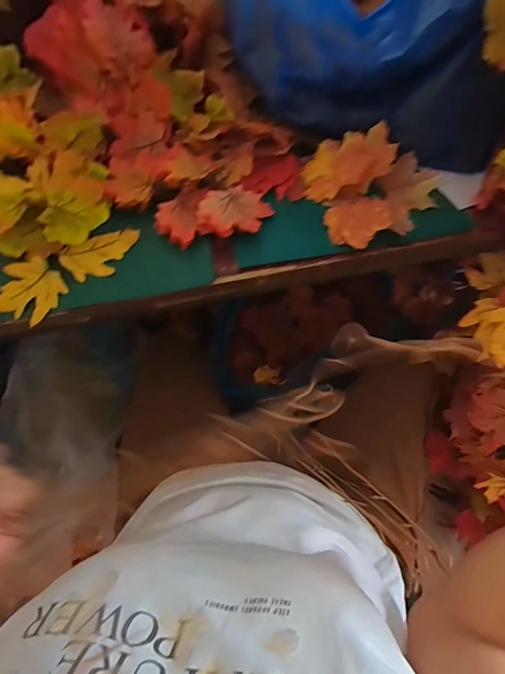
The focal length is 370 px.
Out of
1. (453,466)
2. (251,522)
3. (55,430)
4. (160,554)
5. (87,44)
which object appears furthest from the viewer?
(453,466)

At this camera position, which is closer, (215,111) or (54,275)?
(54,275)

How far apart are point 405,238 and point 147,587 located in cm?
47.0

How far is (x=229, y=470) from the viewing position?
502mm

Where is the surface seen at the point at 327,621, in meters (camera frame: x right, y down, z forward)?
(0.046, 0.172, 0.222)

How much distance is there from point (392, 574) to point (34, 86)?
83.7 centimetres

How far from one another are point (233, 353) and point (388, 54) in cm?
69.9

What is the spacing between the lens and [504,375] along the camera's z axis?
0.647 m

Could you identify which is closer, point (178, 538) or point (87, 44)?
point (178, 538)

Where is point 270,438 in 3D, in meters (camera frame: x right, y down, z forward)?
(0.029, 0.157, 0.571)

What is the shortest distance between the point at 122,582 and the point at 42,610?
5.3 centimetres

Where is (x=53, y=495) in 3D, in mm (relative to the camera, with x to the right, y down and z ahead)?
(-367, 293, 688)

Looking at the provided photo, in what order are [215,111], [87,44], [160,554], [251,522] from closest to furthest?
[160,554]
[251,522]
[87,44]
[215,111]

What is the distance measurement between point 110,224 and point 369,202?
0.348 meters

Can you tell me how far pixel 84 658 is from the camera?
0.691 feet

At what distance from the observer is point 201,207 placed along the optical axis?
0.499 m

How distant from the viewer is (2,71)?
0.586 m

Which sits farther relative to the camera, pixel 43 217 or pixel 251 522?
pixel 43 217

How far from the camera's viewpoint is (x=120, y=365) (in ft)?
2.914

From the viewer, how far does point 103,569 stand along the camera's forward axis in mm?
268

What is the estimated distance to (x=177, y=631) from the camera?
9.04 inches

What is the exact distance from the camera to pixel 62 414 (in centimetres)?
80.4

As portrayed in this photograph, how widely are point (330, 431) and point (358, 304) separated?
1.562ft
